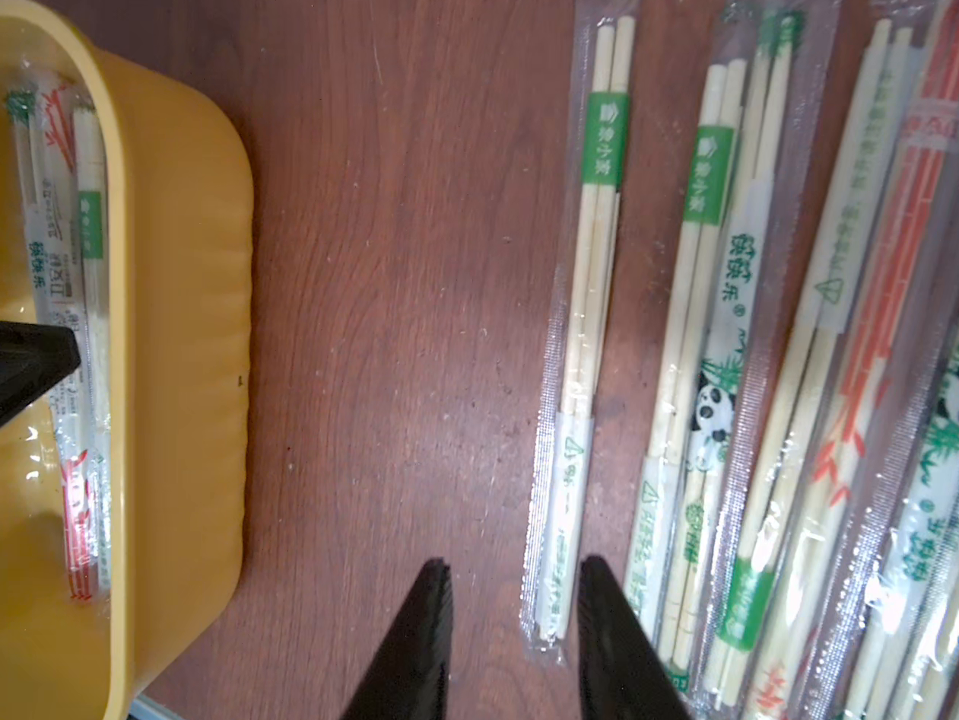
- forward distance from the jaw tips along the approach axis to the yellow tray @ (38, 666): 6 cm.
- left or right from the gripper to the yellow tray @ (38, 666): Left.
